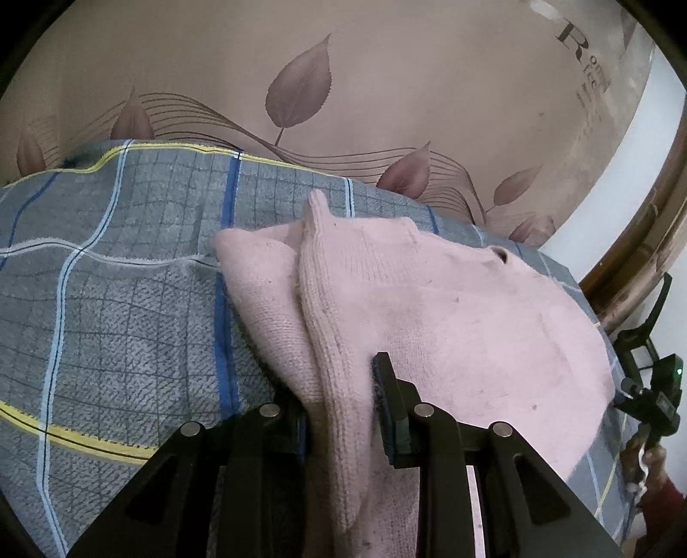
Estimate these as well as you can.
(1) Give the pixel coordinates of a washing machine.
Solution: This photo doesn't show any washing machine.
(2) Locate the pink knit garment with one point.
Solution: (451, 309)
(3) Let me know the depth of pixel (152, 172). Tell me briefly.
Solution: 0.147 m, roughly.
